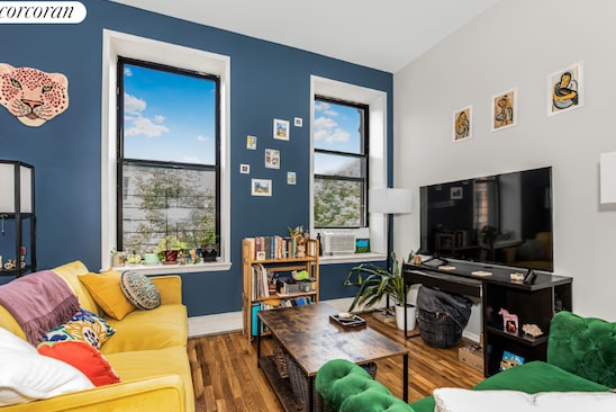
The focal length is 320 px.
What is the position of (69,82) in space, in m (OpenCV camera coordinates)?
(-1.99, -1.02, 2.80)

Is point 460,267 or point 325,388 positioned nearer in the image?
point 325,388

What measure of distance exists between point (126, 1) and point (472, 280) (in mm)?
3764

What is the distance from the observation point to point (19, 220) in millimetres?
2233

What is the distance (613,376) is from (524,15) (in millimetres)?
2668

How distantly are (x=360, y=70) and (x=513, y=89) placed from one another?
186 centimetres

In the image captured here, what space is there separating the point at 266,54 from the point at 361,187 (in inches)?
77.1

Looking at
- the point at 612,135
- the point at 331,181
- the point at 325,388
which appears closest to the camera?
the point at 325,388

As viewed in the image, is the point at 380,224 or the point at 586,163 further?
the point at 380,224

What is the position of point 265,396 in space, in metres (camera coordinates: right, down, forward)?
(-0.27, 1.24, 2.02)

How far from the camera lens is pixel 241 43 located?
3.41 m

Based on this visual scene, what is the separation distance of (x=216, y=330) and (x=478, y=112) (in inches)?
130

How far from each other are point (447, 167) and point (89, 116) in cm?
336

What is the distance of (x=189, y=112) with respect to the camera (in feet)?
11.5

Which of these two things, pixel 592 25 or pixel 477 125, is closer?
pixel 592 25

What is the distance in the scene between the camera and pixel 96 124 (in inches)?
113

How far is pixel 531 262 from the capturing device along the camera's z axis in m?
2.23

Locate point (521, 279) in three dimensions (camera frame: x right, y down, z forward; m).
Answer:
(1.46, 0.51, 2.06)

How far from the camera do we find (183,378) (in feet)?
4.92

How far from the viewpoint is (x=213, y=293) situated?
320 centimetres

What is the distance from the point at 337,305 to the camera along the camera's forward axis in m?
3.70

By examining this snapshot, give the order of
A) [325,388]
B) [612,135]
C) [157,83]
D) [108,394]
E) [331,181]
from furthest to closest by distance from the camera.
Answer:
[331,181]
[157,83]
[612,135]
[108,394]
[325,388]

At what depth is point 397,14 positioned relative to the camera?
300cm
